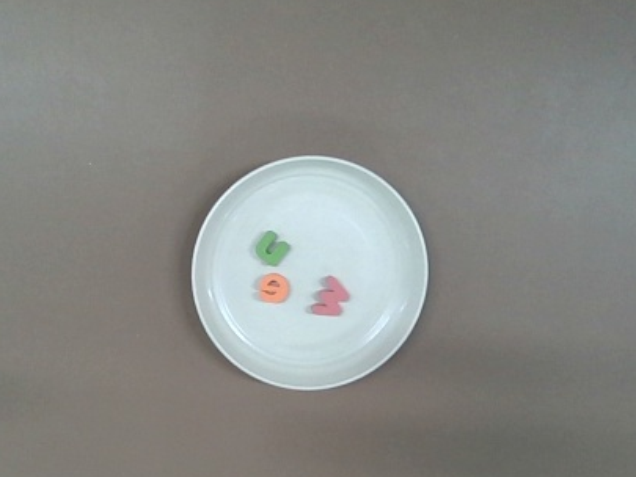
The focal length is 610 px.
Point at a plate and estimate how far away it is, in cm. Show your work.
Location: (349, 231)
Edge pixels: (192, 273), (427, 273)
Size in pixels = 427 - 192 = 235 px
Physical size ≈ 19.8 cm
Depth = focal length · physical size / size in pixels = 610 · 19.8 / 235 = 51.4 cm
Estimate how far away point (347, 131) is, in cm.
50.8
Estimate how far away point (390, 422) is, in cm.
56.4
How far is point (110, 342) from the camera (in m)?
0.548
